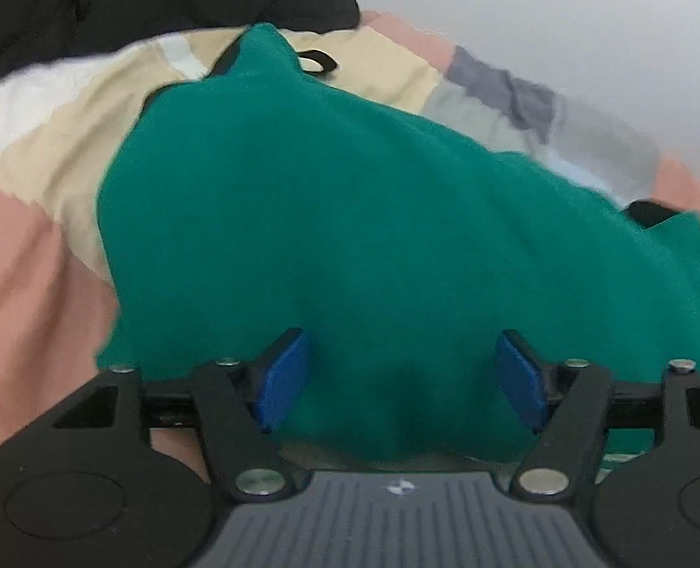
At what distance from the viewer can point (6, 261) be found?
186mm

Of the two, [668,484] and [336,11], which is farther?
[336,11]

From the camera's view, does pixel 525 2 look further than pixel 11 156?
Yes

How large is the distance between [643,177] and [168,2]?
56.0 centimetres

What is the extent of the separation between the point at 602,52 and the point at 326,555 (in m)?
1.622

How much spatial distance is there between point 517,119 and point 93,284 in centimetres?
47.3

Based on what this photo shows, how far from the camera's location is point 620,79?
1.278 meters

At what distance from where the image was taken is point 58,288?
0.187m

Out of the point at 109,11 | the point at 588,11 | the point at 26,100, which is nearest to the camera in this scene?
the point at 26,100

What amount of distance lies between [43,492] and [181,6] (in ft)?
1.406

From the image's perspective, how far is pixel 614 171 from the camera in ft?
1.613

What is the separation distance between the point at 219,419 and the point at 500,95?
55.1 cm

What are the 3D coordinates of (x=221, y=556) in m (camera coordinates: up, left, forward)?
(-0.034, 0.016, 0.050)

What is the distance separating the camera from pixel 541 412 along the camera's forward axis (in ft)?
0.318

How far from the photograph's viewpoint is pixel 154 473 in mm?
63

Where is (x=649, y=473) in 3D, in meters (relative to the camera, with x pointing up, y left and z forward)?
(-0.029, -0.042, 0.055)

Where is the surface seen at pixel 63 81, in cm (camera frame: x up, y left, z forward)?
(14.3, 22.3, 29.0)

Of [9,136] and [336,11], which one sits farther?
[336,11]

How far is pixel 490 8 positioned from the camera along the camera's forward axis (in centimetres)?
124.2

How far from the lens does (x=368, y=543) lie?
0.174 ft

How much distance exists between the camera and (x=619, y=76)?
1.272 m

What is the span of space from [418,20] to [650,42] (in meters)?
0.772

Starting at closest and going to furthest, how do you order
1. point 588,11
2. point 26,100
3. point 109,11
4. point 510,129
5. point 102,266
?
point 102,266 → point 26,100 → point 109,11 → point 510,129 → point 588,11
